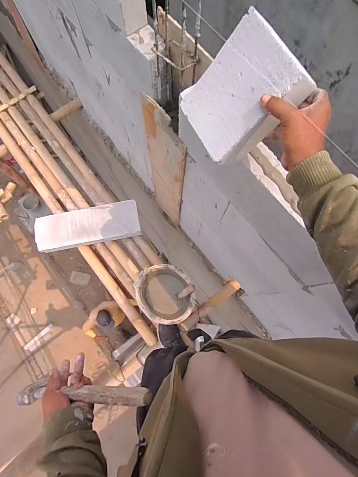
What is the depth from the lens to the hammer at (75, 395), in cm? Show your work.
Edges: (19, 393), (151, 396)
Physical span across the line of sight ~ 26.5 cm
Span in the image = sqrt((151 - 19)**2 + (396 - 393)**2) = 132 px
Focal length ~ 250 px
Depth = focal length * physical span / span in the image = 250 * 26.5 / 132 = 50.2 cm
